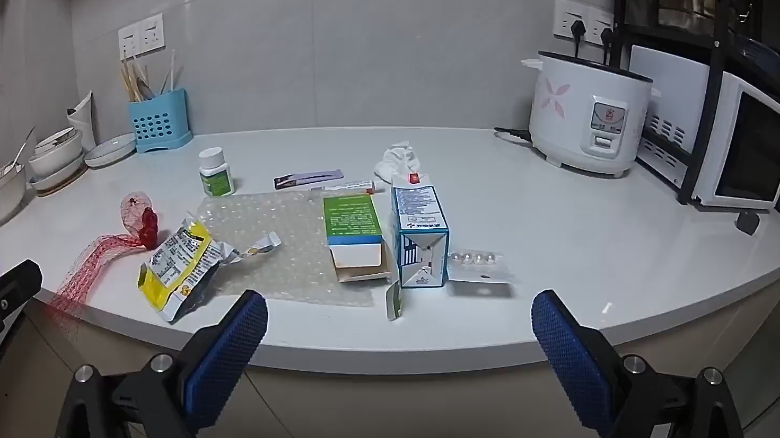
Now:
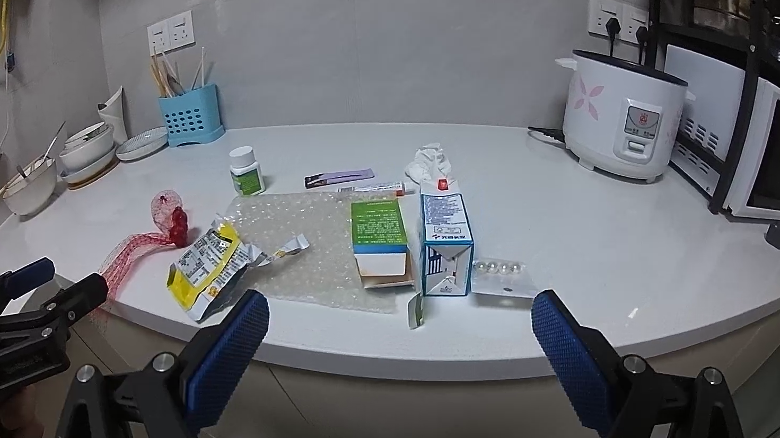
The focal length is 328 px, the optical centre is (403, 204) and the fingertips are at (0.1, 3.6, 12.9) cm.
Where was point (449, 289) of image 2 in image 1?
[426, 280]
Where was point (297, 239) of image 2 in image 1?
[269, 237]
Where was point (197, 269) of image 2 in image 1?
[168, 269]
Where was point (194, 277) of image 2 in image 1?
[165, 277]
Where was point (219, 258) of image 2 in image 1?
[191, 256]
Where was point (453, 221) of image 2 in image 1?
[426, 211]
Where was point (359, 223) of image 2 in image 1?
[333, 216]
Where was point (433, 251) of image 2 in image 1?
[408, 241]
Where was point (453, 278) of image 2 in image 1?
[429, 269]
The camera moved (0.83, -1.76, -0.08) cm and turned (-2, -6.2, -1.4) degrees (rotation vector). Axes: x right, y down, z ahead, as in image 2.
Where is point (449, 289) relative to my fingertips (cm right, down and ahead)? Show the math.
Same point in image 1: (426, 280)
Lens distortion: too large to triangulate
Depth by eye ≈ 28.8 cm
Right of the camera ≈ 4.2 cm
Down from the camera ≈ 7.8 cm
From the fingertips = (right, down, depth) - fingertips = (4.2, 7.8, 28.8) - (0.1, 3.6, 12.9) = (4.1, 4.2, 15.9) cm
If I closed now, would that point be between the fingertips? no
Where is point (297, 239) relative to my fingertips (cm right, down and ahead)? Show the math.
Same point in image 1: (269, 237)
Lens distortion: small
With the camera's turn undone = (269, 237) rotated by (2, 6.2, 1.4) degrees = (309, 222)
Parallax in y = 222 - 239 = -17 px
Pixels from centre = 222 - 204 = 18 px
Depth = (focal length × move down - pixels from centre × move ahead) / parallax = (328 × (-1.76) - 18 × (-0.08)) / (-17) = (-577.28 - (-1.44)) / (-17) = -575.84 / (-17) = 33.9 cm
Right of the camera ≈ -11.4 cm
Down from the camera ≈ 3.8 cm
From the fingertips = (right, down, depth) - fingertips = (-11.4, 3.8, 33.9) - (0.1, 3.6, 12.9) = (-11.5, 0.2, 21.0) cm
If I closed now, would that point be between the fingertips? no
